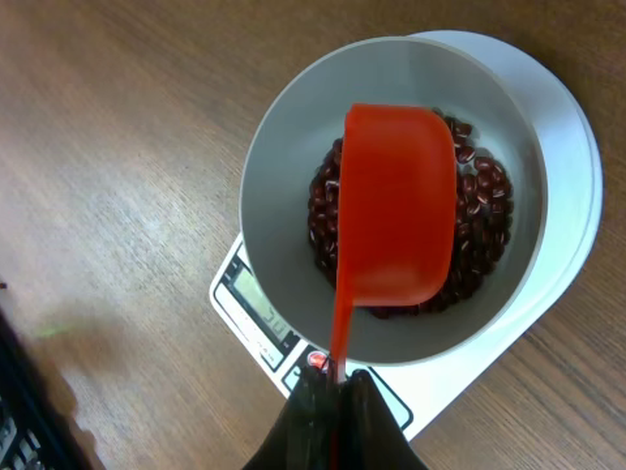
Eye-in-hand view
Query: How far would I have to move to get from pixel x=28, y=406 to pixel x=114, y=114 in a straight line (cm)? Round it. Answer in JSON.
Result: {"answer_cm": 28}
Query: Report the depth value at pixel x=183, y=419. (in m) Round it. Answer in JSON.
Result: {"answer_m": 0.32}
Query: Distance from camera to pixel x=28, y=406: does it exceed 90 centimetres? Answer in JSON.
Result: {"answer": false}
